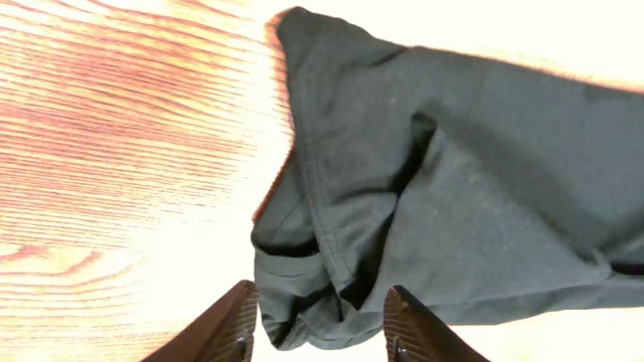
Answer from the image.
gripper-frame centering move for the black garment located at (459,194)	9 cm right and 3 cm down
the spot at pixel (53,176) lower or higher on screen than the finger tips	higher
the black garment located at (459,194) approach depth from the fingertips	13 cm
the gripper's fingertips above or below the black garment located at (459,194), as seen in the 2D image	below
